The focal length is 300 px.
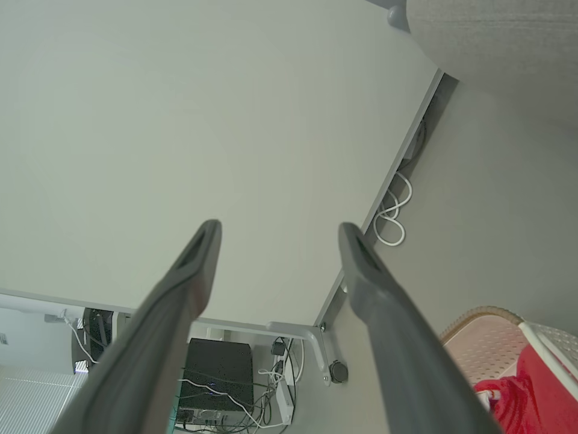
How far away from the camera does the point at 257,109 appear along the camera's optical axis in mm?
671

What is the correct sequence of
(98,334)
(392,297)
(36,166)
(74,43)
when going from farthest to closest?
(98,334)
(36,166)
(74,43)
(392,297)

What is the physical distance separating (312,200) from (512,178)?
441 millimetres

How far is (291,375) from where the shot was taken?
53.32 inches

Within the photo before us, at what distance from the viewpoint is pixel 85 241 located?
777mm

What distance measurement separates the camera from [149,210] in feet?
2.487

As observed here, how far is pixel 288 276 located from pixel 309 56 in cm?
61.7

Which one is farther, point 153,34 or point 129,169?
point 129,169

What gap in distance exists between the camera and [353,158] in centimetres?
76.4

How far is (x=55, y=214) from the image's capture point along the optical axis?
728 millimetres

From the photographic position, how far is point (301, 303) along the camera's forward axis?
1.006 meters

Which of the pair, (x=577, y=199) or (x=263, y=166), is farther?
(x=263, y=166)

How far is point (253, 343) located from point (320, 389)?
4.485 feet

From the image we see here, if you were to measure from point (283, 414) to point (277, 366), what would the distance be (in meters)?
0.212

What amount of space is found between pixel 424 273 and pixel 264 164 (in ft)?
1.548

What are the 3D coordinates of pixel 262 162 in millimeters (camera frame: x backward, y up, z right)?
(-736, 137, -66)

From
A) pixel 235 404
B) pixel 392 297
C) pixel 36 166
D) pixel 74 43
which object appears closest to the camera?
pixel 392 297

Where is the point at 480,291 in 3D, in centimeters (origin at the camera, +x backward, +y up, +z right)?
(-56.2, -14.2, 36.5)

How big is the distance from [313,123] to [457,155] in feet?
1.121

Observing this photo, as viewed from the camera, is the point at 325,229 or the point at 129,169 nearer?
the point at 129,169

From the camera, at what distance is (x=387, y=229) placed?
0.890 meters

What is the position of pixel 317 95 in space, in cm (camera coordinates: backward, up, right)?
(-67.3, 27.9, 6.5)

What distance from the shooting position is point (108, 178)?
2.295 ft
